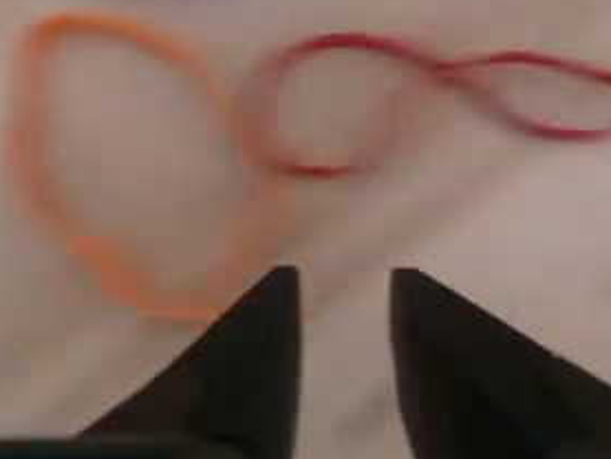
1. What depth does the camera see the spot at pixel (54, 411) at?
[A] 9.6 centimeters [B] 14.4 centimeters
B
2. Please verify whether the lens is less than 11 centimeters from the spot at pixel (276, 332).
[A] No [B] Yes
B
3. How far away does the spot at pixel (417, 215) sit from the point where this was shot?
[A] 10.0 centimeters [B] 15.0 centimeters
B
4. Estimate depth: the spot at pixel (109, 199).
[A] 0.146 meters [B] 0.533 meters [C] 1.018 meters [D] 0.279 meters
A
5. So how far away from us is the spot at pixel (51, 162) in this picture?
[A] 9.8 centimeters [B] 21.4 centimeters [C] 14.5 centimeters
C
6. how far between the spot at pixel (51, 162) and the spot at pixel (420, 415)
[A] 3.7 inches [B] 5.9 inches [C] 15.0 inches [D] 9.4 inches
A
